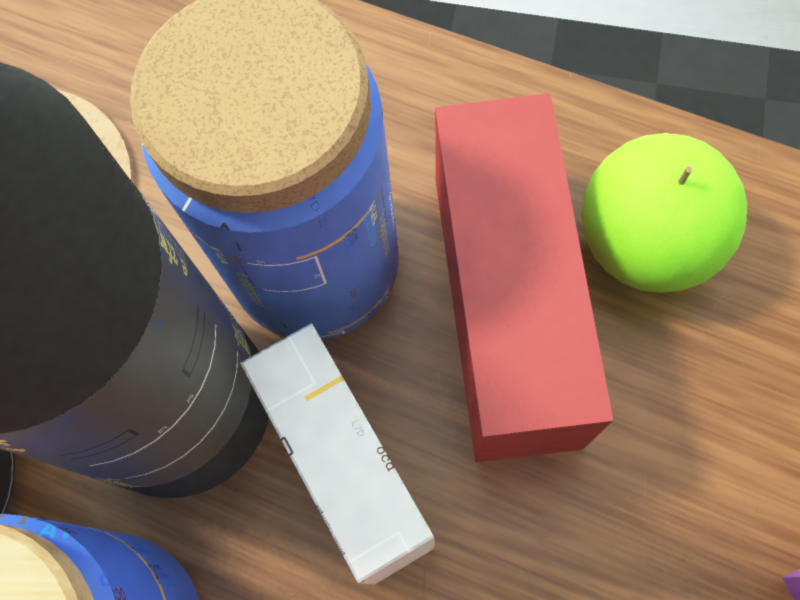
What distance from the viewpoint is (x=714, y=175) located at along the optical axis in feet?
1.047

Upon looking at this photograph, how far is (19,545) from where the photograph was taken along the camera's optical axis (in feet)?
0.752

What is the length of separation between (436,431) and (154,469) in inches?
4.49

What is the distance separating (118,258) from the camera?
186 millimetres

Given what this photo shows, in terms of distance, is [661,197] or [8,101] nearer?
[8,101]

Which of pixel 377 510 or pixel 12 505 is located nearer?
pixel 377 510

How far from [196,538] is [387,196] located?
15.3 cm

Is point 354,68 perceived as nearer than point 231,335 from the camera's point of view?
Yes

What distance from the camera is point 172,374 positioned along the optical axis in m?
0.236

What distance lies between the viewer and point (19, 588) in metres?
0.226

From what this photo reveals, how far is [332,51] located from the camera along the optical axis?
24.2 cm

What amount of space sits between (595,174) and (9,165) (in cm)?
23.5

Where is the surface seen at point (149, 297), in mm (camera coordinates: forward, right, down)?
(207, -58, -1)

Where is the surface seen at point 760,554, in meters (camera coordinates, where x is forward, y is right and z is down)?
(0.330, 0.134, 0.095)

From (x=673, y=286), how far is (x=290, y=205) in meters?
0.161

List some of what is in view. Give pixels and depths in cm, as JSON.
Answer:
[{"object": "block", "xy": [517, 280], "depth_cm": 30.2}, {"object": "jar", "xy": [273, 157], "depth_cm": 23.3}]

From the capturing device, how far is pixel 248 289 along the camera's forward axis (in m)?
0.305

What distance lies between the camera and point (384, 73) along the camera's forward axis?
40.0cm
